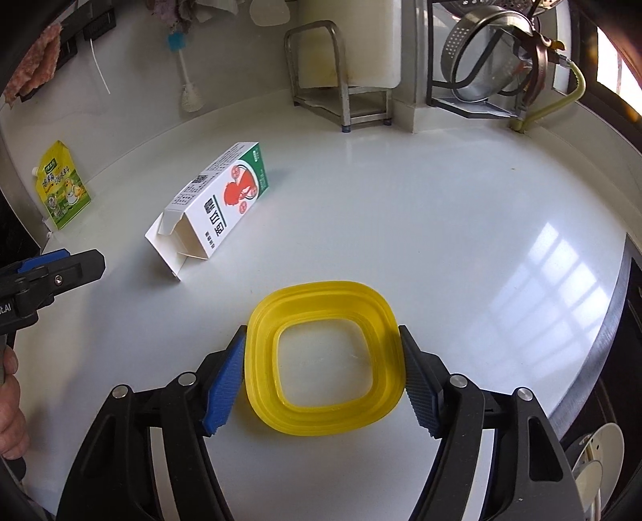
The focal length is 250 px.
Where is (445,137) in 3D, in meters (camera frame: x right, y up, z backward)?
(0.175, 0.194, -0.281)

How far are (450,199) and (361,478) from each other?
0.221m

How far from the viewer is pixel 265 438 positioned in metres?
0.102

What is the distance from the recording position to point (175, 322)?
147mm

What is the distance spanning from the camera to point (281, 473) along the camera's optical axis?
9.0 centimetres

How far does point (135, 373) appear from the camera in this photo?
12.4 cm

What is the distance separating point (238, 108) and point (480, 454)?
0.577 meters

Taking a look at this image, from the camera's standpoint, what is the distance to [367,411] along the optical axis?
8.9 centimetres

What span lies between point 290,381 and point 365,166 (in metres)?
0.212

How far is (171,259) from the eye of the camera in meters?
0.154

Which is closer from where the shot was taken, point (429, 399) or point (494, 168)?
point (429, 399)

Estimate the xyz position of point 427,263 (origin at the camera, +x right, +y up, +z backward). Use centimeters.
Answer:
(7.1, 0.6, -15.6)

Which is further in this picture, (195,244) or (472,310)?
(195,244)

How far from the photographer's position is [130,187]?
12.04 inches

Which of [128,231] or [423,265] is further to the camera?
[128,231]

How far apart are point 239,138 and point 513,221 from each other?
0.385 m

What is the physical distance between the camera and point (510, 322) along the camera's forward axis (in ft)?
0.402

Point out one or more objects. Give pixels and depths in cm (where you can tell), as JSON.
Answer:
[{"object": "white worktop", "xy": [461, 240], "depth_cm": 16.6}, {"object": "translucent yellow plastic ring", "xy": [321, 356]}]
